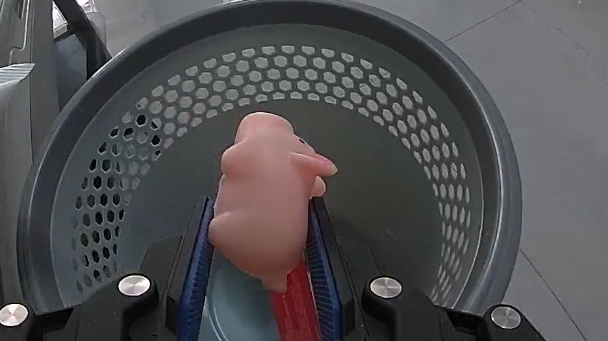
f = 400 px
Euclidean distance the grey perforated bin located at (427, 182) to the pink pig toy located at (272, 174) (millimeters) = 180
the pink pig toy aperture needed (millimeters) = 26
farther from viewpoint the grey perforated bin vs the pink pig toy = grey perforated bin
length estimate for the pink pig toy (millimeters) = 42
